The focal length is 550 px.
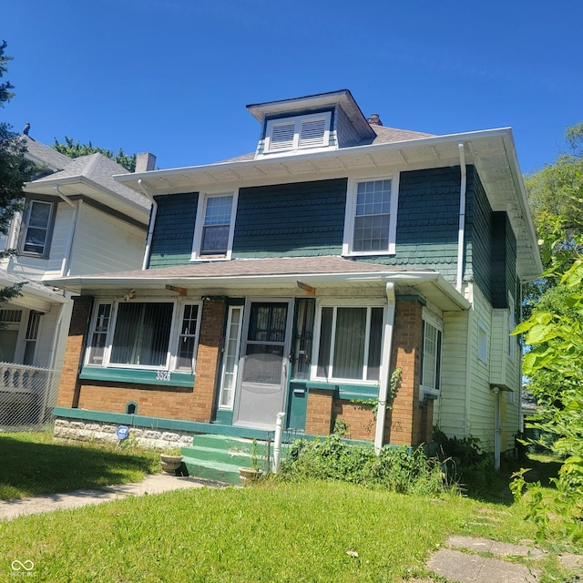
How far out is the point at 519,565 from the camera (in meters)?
5.12

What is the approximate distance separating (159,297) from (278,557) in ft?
25.0

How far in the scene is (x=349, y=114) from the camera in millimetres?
13258

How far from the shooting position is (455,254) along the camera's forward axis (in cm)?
1045

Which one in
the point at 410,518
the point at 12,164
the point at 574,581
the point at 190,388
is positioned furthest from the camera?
the point at 190,388

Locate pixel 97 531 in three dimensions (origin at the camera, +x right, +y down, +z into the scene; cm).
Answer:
(-165, 205, 468)

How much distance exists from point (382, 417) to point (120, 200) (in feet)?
37.8

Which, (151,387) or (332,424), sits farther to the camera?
(151,387)

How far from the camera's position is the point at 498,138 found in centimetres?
994

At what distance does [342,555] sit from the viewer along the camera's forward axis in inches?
183

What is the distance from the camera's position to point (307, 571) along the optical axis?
166 inches

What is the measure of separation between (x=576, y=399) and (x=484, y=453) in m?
9.15

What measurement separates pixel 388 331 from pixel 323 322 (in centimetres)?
149

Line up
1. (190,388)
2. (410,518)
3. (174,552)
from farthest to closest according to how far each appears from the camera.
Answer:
1. (190,388)
2. (410,518)
3. (174,552)

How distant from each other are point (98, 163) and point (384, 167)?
35.6ft

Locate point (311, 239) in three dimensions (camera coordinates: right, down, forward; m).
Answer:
(0.42, -1.13, 11.86)

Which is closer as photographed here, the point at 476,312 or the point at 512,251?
the point at 476,312

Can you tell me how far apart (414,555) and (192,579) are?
2.11 metres

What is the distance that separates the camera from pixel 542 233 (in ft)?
10.7

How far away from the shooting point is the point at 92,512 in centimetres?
542

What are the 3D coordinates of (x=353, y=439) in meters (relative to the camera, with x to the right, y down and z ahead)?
(1.01, 2.39, 8.88)

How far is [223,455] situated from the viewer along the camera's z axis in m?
9.09

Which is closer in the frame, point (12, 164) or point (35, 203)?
point (12, 164)
